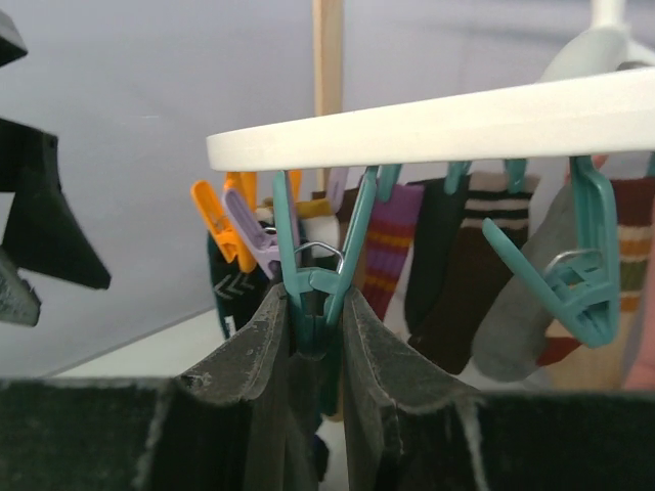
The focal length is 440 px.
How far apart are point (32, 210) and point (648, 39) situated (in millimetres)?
582

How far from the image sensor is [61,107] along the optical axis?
0.564m

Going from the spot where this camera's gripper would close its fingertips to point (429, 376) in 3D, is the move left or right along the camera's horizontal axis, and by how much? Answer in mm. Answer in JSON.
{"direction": "right", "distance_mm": 21}

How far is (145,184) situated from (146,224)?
6.7 centimetres

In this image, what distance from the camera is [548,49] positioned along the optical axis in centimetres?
53.2

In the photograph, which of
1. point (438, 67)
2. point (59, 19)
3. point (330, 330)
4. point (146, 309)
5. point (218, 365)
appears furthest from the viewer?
point (146, 309)

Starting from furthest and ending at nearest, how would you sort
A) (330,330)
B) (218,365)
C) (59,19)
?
1. (59,19)
2. (330,330)
3. (218,365)

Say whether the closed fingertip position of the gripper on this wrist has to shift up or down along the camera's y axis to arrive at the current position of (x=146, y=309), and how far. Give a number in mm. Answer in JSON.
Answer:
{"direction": "down", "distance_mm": 95}

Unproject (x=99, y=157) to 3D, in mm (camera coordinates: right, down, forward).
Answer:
(-322, -125, 617)

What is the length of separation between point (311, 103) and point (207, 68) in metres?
0.205

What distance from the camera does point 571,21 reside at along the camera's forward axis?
506 millimetres

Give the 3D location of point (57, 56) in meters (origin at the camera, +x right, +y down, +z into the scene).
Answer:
(-0.335, -0.234, 0.538)

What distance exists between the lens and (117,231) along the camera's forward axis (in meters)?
0.676

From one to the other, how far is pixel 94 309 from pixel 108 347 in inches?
3.30

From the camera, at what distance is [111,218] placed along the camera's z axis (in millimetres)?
661

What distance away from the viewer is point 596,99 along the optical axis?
0.098 metres

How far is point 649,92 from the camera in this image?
0.297 feet

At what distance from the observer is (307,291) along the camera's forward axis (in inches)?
5.22

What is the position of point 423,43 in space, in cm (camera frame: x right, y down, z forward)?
(14.1, -29.8, 65.0)

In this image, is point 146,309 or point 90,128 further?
point 146,309

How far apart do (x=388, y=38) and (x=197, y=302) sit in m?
0.563

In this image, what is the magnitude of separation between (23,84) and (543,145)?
624 millimetres

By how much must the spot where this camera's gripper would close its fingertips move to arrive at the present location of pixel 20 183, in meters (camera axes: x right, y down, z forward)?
(-0.216, -0.061, 0.160)

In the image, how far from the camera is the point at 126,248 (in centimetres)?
69.5

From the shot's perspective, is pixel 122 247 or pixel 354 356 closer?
pixel 354 356

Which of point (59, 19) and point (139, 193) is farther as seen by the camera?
point (139, 193)

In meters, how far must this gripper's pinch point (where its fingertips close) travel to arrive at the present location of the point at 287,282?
0.020
